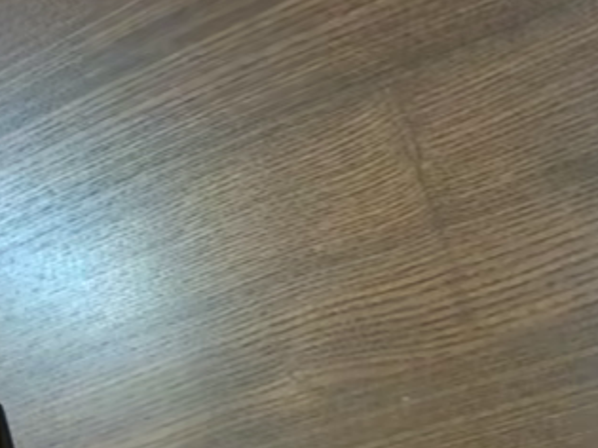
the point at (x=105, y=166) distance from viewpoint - 253 mm.
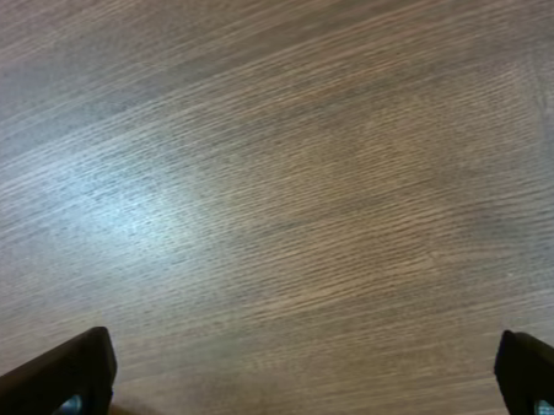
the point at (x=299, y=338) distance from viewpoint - 248 mm.
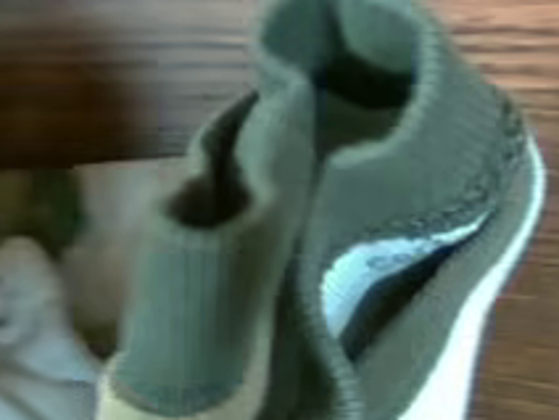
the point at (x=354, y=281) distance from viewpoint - 80 mm.
